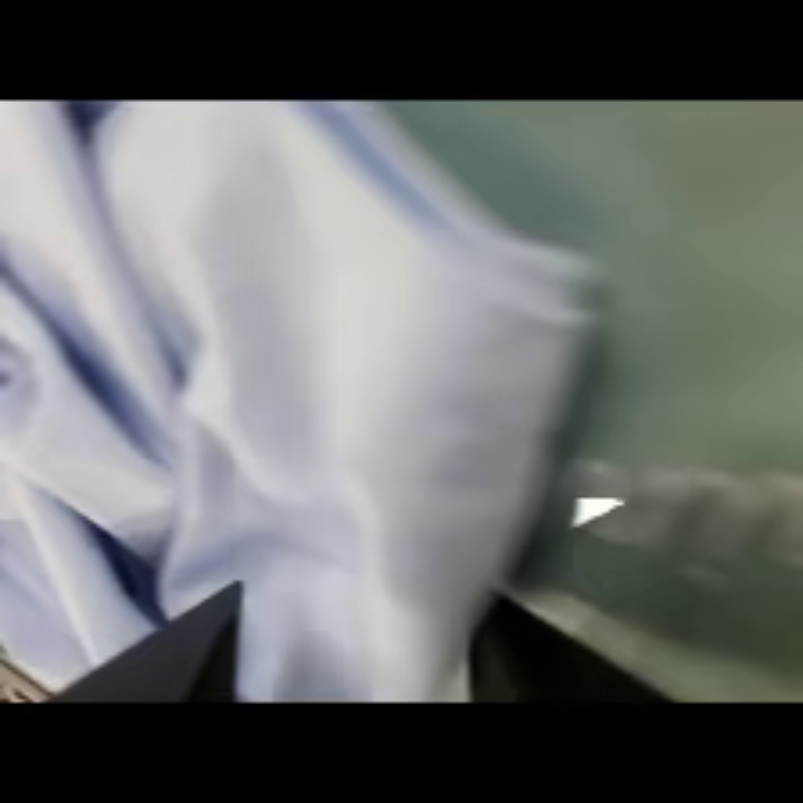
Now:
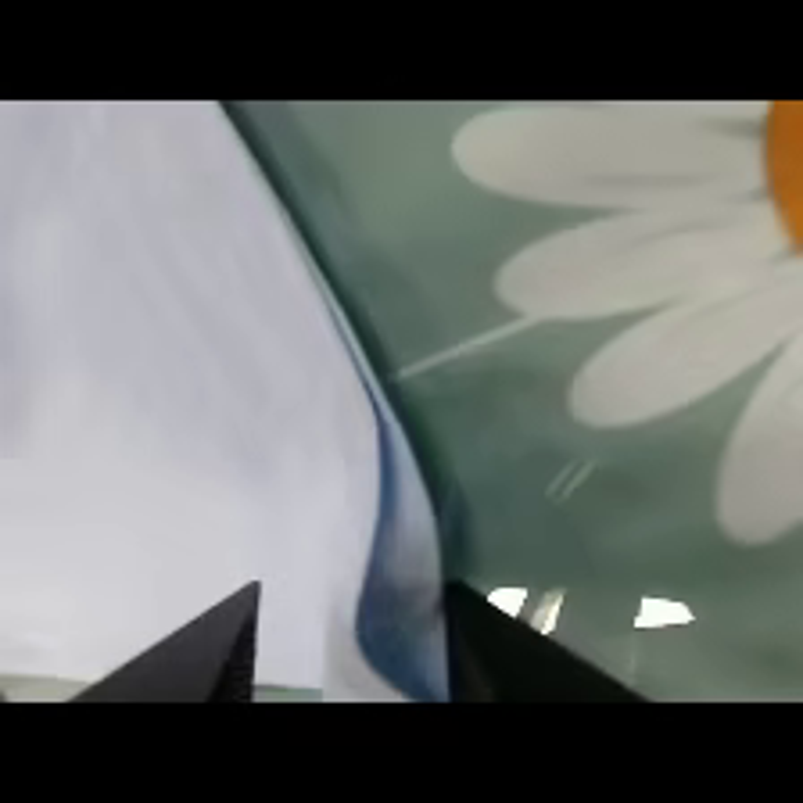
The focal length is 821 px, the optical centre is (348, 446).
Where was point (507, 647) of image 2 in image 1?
on the gripper
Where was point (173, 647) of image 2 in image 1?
on the gripper
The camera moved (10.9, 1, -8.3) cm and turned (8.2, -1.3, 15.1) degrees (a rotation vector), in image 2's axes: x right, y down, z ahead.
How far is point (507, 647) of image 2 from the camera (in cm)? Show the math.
In image 1: it moves with the camera, so can't triangulate
Estimated depth ≈ 15.4 cm
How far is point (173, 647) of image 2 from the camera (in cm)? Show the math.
In image 1: it moves with the camera, so can't triangulate
Estimated depth ≈ 15.3 cm
